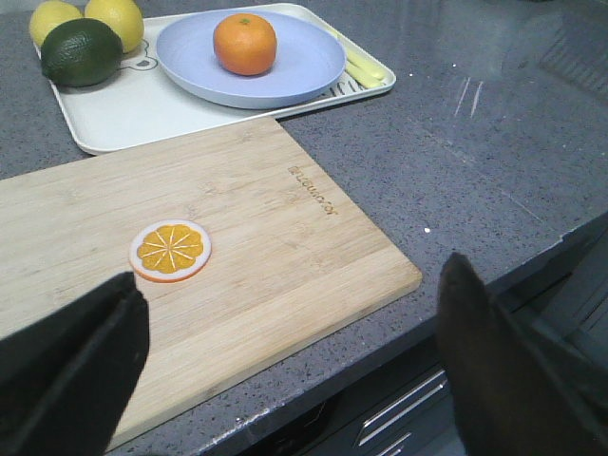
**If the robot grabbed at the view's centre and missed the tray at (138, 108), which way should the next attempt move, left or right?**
left

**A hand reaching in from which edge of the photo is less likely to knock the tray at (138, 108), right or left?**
right

